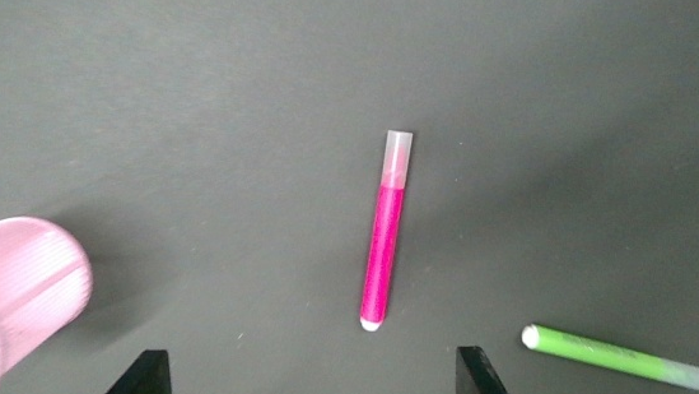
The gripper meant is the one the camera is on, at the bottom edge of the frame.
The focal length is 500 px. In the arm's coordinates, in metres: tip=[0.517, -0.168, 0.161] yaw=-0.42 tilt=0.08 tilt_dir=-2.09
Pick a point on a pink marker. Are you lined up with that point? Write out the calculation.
Pink marker: pixel (397, 149)
Spot straight below the gripper: (333, 245)
Gap right in the picture ≈ 0.043 m
Gap up in the picture ≈ 0.063 m
Picture right, in the arm's axes = (cos(yaw), sin(yaw)) = (cos(-0.42), sin(-0.42)) = (0.913, -0.408)
Picture up, in the arm's axes = (-sin(yaw), cos(yaw)) = (0.408, 0.913)
Move = gap right × picture right + gap up × picture up = 0.043 × (0.913, -0.408) + 0.063 × (0.408, 0.913) = (0.065, 0.040) m
Goal = tip + move = (0.517, -0.168) + (0.065, 0.040) = (0.582, -0.128) m
Length of the move = √(0.065² + 0.040²) = 0.076 m
Lined up (within 0.02 m)? 0.076 ≥ 0.02, so no
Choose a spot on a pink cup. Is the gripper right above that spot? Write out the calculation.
Pink cup: pixel (13, 281)
Spot straight below the gripper: (333, 245)
Gap right in the picture ≈ -0.172 m
Gap up in the picture ≈ 0.002 m
Picture right, in the arm's axes = (cos(yaw), sin(yaw)) = (cos(-0.42), sin(-0.42)) = (0.913, -0.408)
Picture up, in the arm's axes = (-sin(yaw), cos(yaw)) = (0.408, 0.913)
Move = gap right × picture right + gap up × picture up = -0.172 × (0.913, -0.408) + 0.002 × (0.408, 0.913) = (-0.156, 0.072) m
Goal = tip + move = (0.517, -0.168) + (-0.156, 0.072) = (0.361, -0.096) m
Length of the move = √((-0.156)² + 0.072²) = 0.172 m
Lined up (within 0.02 m)? 0.172 ≥ 0.02, so no
